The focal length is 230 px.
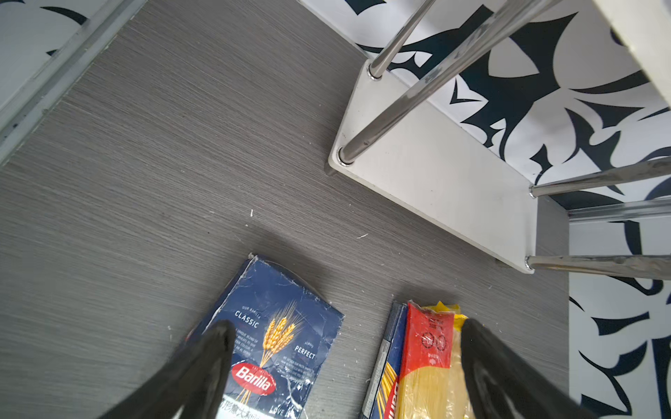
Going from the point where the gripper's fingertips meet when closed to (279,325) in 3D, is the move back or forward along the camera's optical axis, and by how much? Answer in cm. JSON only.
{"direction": "forward", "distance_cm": 16.9}

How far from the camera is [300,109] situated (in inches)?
16.00

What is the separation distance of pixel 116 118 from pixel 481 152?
61.4 centimetres

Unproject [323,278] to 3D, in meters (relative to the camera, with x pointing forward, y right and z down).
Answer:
(0.372, -0.030, 0.115)

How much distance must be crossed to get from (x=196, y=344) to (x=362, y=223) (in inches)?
13.84

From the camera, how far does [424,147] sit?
1.403 feet

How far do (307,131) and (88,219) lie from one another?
0.30m

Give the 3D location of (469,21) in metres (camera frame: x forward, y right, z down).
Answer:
(0.419, 0.228, -0.303)

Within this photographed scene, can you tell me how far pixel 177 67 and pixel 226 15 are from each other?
0.12 metres

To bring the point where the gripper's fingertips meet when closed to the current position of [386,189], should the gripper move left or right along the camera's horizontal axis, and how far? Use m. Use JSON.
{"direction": "right", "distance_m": 0.071}

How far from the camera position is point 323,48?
0.45 metres

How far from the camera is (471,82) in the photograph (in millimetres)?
518

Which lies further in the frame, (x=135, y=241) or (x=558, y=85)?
(x=558, y=85)

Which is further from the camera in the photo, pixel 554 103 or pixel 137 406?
pixel 554 103

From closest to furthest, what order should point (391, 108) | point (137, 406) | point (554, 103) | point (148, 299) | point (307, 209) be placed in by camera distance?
point (137, 406) → point (391, 108) → point (148, 299) → point (307, 209) → point (554, 103)

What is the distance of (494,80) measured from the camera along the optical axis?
0.50m

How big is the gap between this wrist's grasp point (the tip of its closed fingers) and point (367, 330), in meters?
0.33

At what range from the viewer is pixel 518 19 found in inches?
5.24

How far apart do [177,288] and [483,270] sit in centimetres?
58.2

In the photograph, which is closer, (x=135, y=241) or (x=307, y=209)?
(x=135, y=241)

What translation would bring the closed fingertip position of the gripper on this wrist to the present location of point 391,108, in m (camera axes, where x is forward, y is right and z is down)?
(0.143, 0.050, -0.140)

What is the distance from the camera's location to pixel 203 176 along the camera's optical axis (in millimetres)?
325

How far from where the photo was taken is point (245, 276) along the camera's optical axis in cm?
26.5

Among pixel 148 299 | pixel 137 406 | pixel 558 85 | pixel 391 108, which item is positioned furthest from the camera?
pixel 558 85

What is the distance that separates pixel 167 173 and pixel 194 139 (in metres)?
0.06

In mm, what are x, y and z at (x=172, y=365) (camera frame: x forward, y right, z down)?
(71, -52, 47)

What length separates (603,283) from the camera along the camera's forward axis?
2.200 ft
